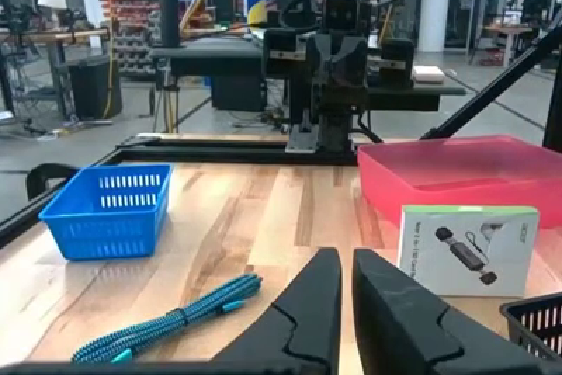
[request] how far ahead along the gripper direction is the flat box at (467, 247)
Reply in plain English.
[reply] Ignoring sideways offset, the flat box at (467, 247) is ahead of the fingertips along the gripper's axis by 30.0 centimetres.
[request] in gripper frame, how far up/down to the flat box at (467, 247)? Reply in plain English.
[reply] In the gripper's own frame, the vertical correction needed to align with the flat box at (467, 247) is 15.0 centimetres down.
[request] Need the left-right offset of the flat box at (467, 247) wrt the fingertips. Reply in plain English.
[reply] The left-right offset of the flat box at (467, 247) with respect to the end effector is 14.7 centimetres right.
